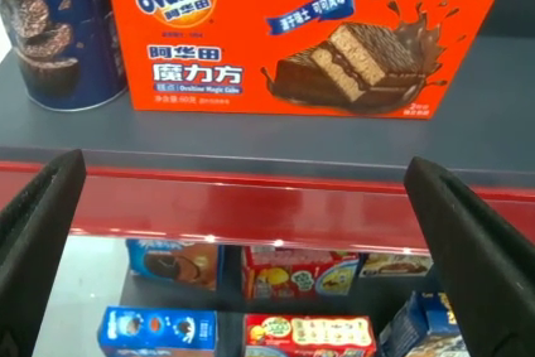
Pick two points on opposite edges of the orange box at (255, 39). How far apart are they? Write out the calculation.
True size ≈ 17.7 cm
Opposite edges: (121, 39), (473, 39)
Apparent size = 473 - 121 = 352 px
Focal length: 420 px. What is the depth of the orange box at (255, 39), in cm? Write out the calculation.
Distance = focal length × true size / apparent size = 420 × 17.7 / 352 = 21.1 cm
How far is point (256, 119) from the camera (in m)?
0.245
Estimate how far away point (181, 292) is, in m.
0.605
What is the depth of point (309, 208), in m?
0.225
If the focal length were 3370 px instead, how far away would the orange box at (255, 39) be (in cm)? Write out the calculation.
Distance = focal length × true size / apparent size = 3370 × 17.7 / 352 = 169.5 cm
